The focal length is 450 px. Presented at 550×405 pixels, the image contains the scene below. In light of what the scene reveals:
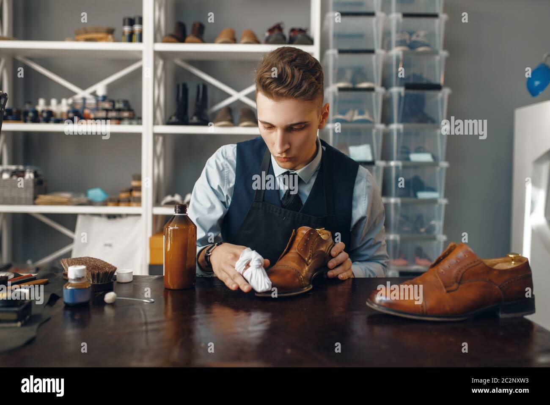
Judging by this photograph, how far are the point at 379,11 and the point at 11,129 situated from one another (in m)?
2.40

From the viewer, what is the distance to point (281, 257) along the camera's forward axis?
3.89 feet

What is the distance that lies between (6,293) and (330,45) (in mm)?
2428

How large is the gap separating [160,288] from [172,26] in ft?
8.33

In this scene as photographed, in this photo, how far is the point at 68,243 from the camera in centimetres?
328

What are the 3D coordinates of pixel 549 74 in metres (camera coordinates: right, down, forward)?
(1.62, -0.75, 2.68)

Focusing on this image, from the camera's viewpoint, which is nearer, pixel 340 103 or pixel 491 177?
pixel 340 103

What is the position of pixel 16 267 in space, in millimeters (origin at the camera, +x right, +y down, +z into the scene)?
(-1761, 441, 3084)

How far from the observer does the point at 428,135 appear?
9.51 feet

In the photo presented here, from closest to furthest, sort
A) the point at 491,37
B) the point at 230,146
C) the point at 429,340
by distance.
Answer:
the point at 429,340 < the point at 230,146 < the point at 491,37

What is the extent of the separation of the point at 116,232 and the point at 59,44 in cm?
122

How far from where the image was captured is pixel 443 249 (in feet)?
9.78

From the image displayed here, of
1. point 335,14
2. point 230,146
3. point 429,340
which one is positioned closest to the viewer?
point 429,340

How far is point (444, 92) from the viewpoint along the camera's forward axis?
9.36 ft

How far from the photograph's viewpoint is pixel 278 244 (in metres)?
1.47

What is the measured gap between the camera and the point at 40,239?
129 inches

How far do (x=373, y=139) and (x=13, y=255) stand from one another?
2.65 m

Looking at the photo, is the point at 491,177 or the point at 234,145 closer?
the point at 234,145

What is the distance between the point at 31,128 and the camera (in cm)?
281

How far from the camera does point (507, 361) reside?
2.41 feet

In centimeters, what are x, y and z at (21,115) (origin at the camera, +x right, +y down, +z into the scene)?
(-162, -55, 290)

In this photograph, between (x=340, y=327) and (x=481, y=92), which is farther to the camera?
(x=481, y=92)

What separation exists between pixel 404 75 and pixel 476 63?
80 centimetres
